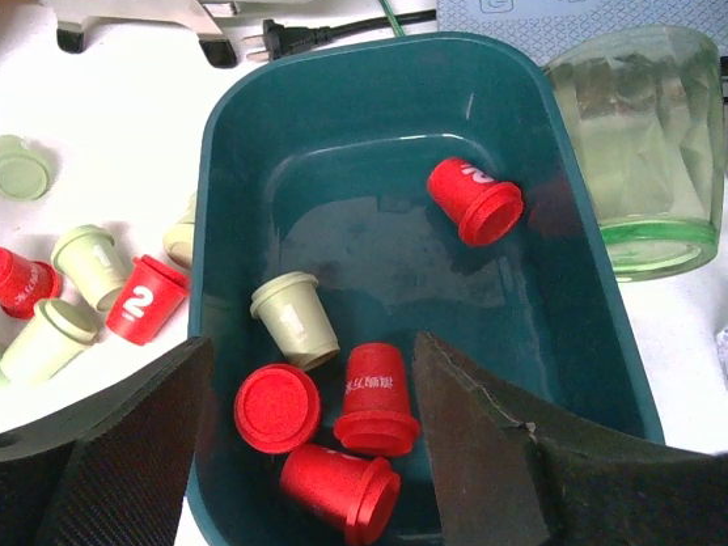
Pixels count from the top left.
Operator: Suppose the picture is shown in a mirror. Does the dark teal storage basket at (x=218, y=130) then appear on the left?
Robot: no
Operator: If someone looks at this photo as it is, which side, right or left, should they search for the dark teal storage basket at (x=218, y=130)?
Robot: left
